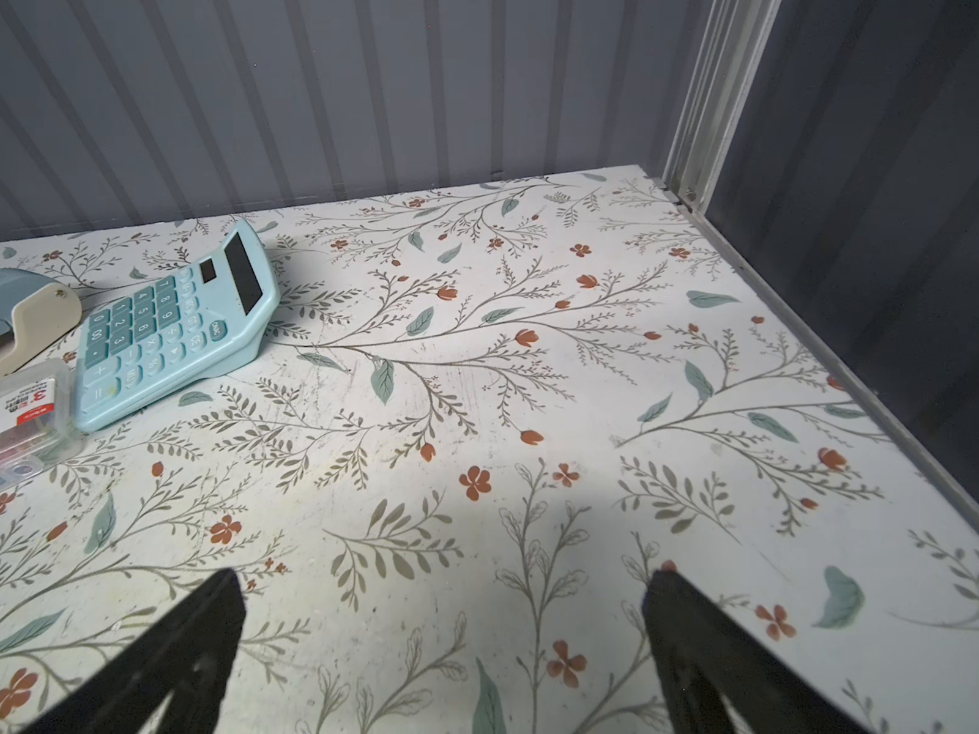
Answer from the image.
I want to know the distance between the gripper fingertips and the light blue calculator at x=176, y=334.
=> 27 centimetres.
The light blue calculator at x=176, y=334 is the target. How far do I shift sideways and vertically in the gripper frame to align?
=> Left: 18 centimetres, then down: 2 centimetres.
